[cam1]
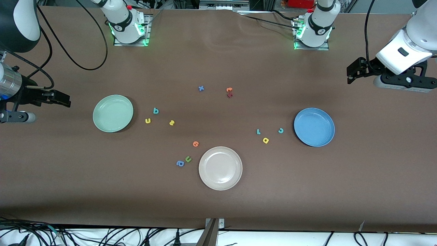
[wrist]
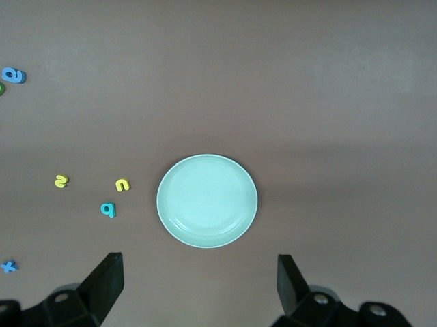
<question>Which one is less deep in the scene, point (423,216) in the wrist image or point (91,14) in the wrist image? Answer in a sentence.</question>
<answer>When point (423,216) in the wrist image and point (91,14) in the wrist image are compared by distance to the camera, the closer is point (91,14) in the wrist image.</answer>
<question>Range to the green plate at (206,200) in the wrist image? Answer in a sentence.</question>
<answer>The distance between the lens and the green plate at (206,200) in the wrist image is 543 mm.</answer>
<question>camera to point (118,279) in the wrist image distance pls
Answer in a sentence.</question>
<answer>The depth of point (118,279) in the wrist image is 144 mm.</answer>
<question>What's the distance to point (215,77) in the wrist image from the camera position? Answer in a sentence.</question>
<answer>From where the picture was taken, point (215,77) in the wrist image is about 487 mm away.</answer>
